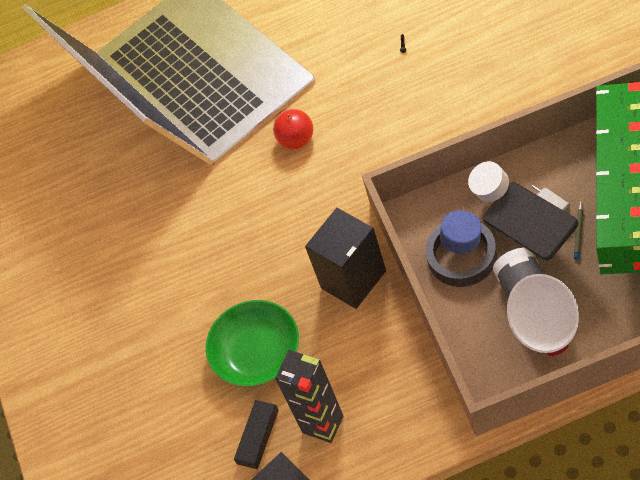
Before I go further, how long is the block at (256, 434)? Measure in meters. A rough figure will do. approx. 0.1 meters
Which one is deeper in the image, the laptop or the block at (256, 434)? the laptop
